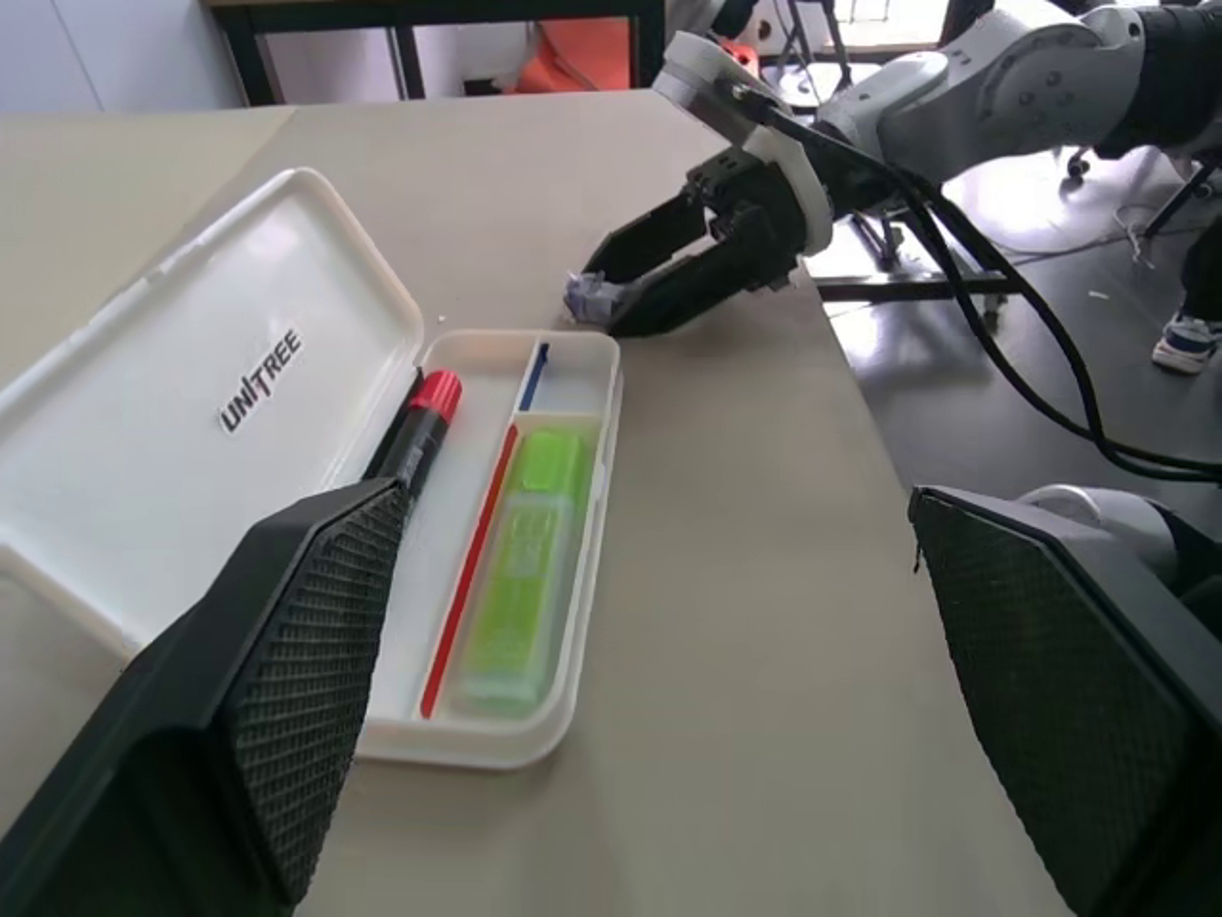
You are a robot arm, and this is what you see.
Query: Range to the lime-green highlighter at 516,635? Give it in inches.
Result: around 8.5 inches
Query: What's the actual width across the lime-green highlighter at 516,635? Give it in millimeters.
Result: around 28 millimeters
